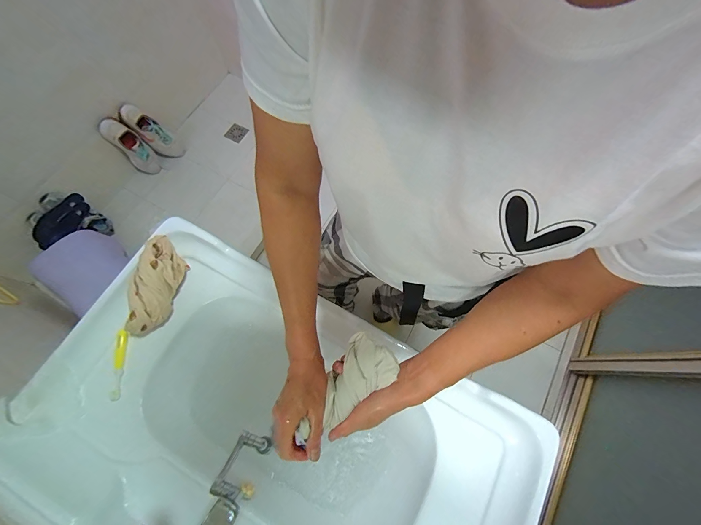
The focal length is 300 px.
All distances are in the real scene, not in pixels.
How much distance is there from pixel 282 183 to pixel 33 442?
596 mm

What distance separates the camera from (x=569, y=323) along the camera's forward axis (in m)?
0.317

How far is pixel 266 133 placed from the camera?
0.320m

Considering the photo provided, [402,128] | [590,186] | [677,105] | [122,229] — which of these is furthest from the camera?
[122,229]

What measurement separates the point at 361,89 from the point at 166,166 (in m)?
1.728

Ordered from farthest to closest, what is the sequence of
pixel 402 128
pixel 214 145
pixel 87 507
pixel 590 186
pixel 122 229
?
1. pixel 214 145
2. pixel 122 229
3. pixel 87 507
4. pixel 402 128
5. pixel 590 186

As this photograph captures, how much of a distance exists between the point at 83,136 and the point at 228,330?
1239 millimetres

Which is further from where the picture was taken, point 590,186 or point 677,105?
point 590,186

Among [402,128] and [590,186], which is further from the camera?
[402,128]

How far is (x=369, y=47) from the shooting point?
180 mm

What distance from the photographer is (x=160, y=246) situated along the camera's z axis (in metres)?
0.581

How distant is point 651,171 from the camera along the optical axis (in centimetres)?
15.7

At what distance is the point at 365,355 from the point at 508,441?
1.029ft

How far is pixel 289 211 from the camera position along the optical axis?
1.235ft

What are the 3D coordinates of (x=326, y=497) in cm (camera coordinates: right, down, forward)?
(-4.6, 44.3, 57.1)

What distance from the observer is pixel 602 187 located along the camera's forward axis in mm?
169

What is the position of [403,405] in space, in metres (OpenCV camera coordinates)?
(0.069, 0.186, 0.394)

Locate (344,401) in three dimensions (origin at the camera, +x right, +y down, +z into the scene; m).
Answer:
(-0.008, 0.185, 0.403)

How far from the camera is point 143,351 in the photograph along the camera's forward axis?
566mm

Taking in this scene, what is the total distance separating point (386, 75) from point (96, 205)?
166.1 cm

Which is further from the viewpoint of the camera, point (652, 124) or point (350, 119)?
point (350, 119)

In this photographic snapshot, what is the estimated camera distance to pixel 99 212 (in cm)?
138.3

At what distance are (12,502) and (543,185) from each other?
78.1 cm
